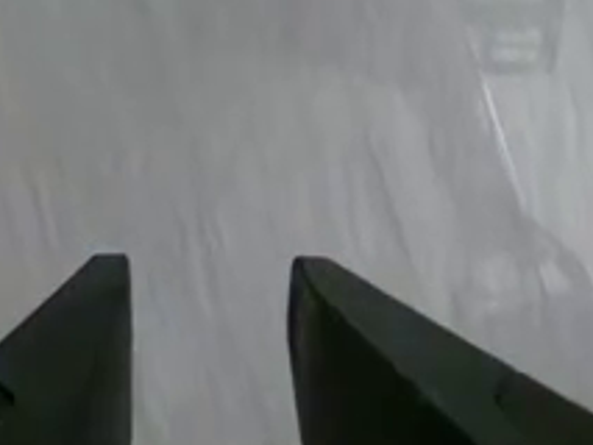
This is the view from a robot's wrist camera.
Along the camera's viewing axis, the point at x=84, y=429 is 0.06 m out.
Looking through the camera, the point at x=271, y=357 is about 0.28 m away.
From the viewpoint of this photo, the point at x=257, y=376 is 0.28 m away.
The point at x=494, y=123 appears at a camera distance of 0.25 m.
